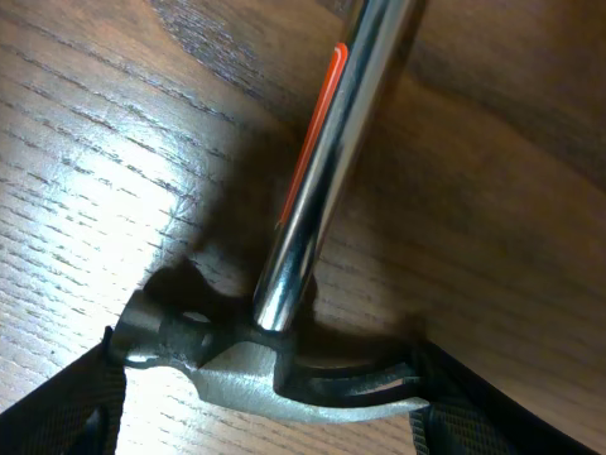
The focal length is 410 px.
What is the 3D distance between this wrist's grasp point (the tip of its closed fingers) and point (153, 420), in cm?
4.0

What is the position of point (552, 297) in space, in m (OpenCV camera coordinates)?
(0.052, 0.015, 0.092)

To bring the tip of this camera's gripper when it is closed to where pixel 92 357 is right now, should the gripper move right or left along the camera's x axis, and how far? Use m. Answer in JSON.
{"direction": "left", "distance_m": 0.032}

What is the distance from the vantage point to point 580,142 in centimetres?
8.0

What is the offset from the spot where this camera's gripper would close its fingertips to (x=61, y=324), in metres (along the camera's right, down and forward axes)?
(-0.052, -0.010, 0.004)

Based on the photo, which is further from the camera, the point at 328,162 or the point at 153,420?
the point at 153,420

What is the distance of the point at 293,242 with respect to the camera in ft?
0.267

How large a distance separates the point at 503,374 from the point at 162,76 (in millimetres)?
99

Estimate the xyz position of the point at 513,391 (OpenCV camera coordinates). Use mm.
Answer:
(49, 39, 102)

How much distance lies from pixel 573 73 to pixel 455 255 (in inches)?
1.50

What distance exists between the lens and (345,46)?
0.234 feet

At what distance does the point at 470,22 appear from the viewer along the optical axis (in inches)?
2.84

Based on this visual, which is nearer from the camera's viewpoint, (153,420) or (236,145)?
(236,145)

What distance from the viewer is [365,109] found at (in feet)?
0.243

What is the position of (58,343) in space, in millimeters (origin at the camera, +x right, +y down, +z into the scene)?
(-64, 30, 101)

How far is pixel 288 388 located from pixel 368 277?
2.9cm

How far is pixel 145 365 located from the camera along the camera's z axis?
3.36 inches

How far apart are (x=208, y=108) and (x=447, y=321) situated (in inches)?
2.71

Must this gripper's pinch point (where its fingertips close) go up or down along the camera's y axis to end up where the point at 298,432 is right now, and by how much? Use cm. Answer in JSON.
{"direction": "down", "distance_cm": 2.0}

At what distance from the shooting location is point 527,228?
86mm

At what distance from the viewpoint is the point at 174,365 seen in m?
0.085

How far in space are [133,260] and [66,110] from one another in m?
0.035

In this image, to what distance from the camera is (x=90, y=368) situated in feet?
0.244
